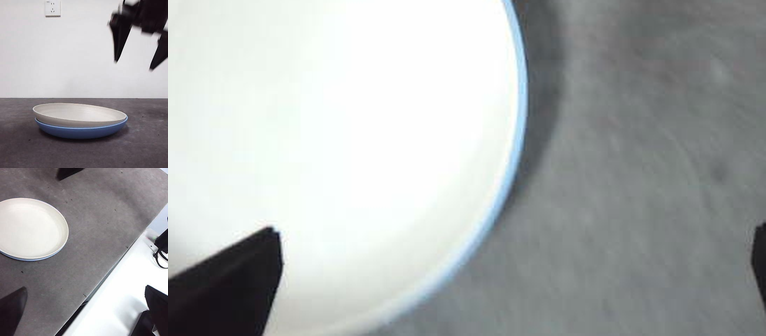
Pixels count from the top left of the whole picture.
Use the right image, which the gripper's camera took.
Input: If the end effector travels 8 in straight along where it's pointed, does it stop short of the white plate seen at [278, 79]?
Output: no
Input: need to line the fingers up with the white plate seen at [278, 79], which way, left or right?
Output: left
